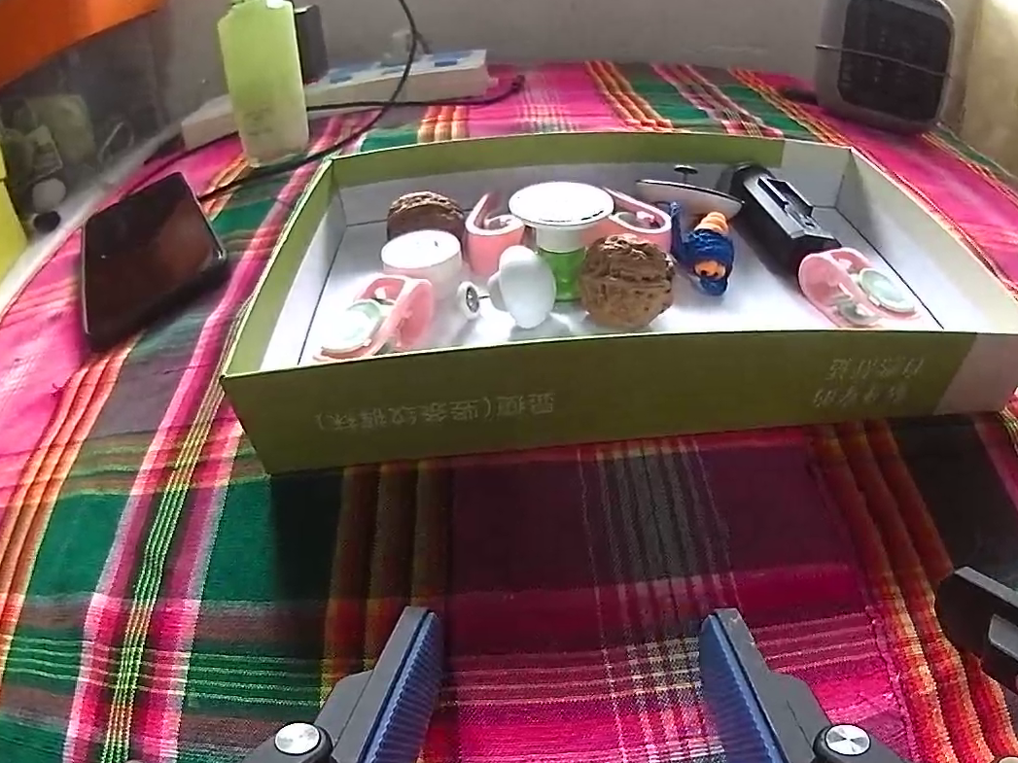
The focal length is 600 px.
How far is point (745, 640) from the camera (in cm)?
9.9
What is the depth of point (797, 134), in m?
0.348
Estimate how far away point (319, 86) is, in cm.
36.2
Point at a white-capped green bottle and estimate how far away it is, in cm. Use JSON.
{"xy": [562, 220], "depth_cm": 17.5}
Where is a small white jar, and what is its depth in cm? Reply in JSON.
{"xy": [423, 259], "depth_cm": 18.5}
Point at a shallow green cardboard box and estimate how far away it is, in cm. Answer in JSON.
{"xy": [601, 395], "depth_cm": 14.5}
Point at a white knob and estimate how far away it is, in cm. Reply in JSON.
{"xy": [528, 283], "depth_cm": 17.5}
